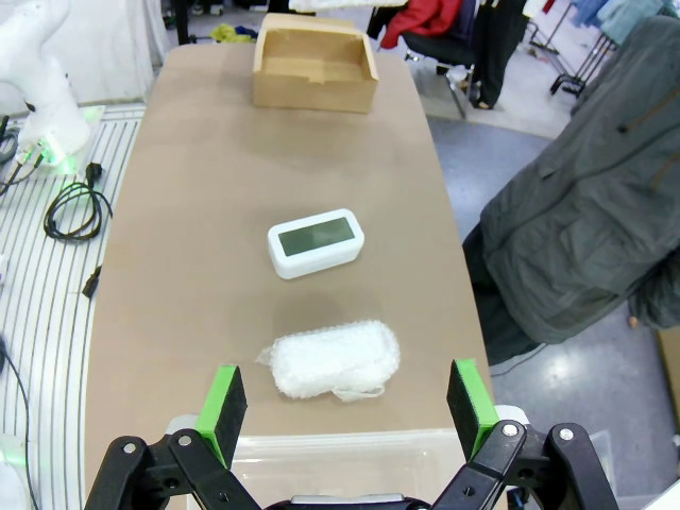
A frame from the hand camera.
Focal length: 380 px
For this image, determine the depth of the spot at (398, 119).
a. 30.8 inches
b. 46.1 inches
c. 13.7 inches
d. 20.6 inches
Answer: a. 30.8 inches
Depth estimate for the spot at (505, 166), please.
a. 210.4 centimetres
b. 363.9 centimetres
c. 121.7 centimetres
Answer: a. 210.4 centimetres
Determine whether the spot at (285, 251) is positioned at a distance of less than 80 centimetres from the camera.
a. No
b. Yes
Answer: b. Yes
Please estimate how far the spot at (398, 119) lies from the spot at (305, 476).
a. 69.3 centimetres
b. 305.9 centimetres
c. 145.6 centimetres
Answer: a. 69.3 centimetres
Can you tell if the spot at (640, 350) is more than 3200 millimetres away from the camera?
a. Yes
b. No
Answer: b. No
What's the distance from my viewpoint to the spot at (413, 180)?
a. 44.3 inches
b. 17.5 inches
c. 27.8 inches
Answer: c. 27.8 inches
